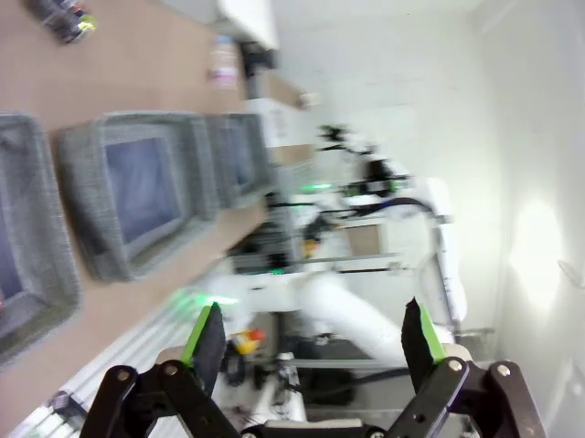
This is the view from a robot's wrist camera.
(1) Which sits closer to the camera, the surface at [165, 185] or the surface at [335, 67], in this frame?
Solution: The surface at [165, 185]
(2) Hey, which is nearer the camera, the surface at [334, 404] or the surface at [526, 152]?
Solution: The surface at [526, 152]
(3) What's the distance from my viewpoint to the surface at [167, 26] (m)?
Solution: 0.60 m
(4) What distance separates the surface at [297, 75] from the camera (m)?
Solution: 3.44 m
